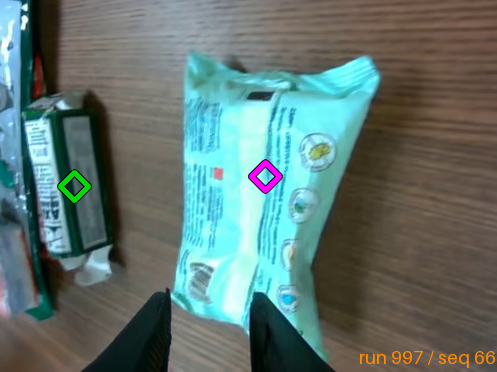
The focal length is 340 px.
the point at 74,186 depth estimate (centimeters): 20.4
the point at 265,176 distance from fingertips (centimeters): 5.3
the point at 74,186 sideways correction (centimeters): left by 8.3
